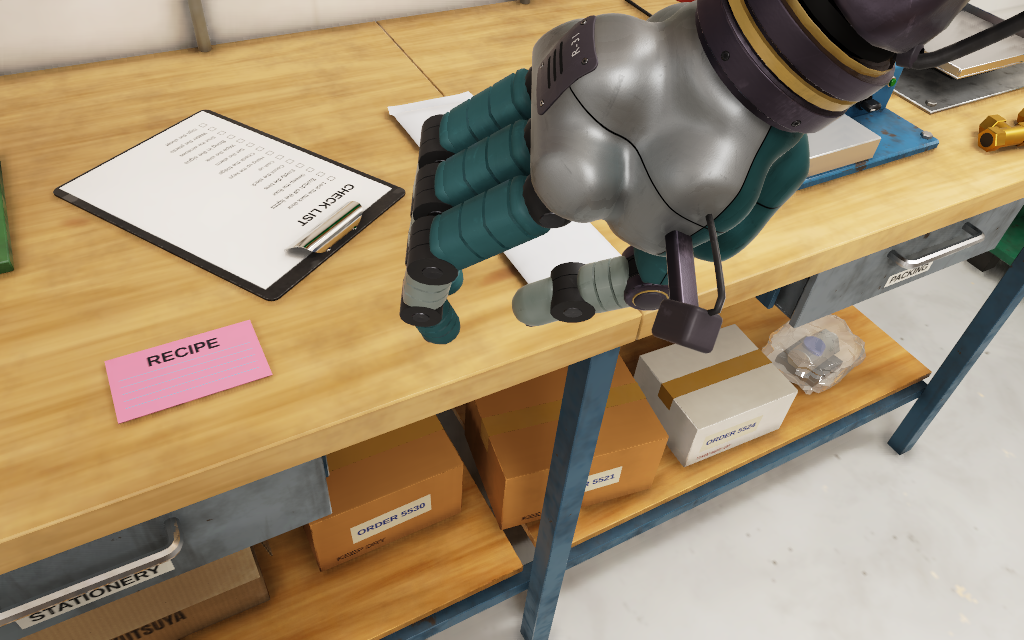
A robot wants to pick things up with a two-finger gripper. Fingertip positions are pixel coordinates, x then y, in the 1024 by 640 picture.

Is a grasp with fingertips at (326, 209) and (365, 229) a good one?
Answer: Yes

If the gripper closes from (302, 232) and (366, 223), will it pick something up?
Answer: No

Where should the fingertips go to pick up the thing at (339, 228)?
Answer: [[312, 223], [348, 239]]

